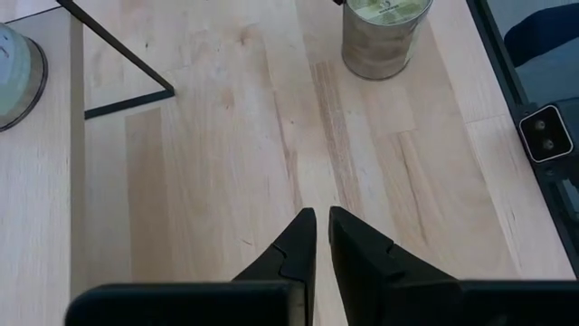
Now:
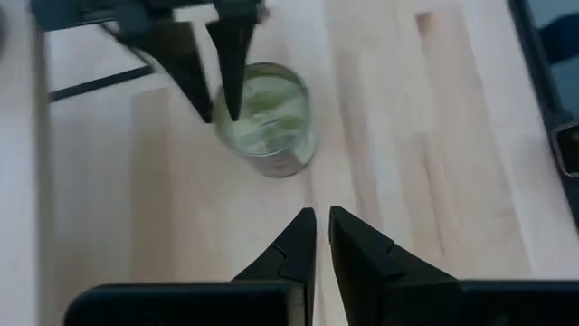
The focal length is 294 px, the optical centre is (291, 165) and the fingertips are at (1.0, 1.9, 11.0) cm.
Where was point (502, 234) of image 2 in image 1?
[480, 221]
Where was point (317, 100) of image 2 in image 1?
[297, 105]
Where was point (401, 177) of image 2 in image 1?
[381, 174]
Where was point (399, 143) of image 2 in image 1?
[378, 142]
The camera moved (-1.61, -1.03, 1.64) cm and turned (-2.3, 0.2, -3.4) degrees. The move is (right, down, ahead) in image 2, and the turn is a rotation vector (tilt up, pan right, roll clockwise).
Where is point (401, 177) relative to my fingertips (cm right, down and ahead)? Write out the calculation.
Match in image 1: (381, 174)
Lens distortion: small
With the camera's turn undone = (381, 174) rotated by (2.3, -0.2, 3.4) degrees = (379, 167)
Disparity in x = 379 - 401 = -22 px
Pixels from centre = 379 - 291 = 88 px
Depth = (focal length · move right - pixels from centre · move ahead) / disparity = (294 · (-1.61) - 88 · 1.64) / (-22) = (-473.34 - 144.32) / (-22) = -617.66 / (-22) = 28.1 cm
Right of the camera = (x - centre x) · depth / focal length = (401 - 291) · 28.1 / 294 = 10.5 cm
Down from the camera = (y - centre y) · depth / focal length = (177 - 165) · 28.1 / 294 = 1.1 cm
Offset = (right, down, depth) - fingertips = (10.5, 1.1, 28.1) - (1.0, 1.9, 11.0) = (9.5, -0.8, 17.1) cm
Would closing now pinch that exact spot? no
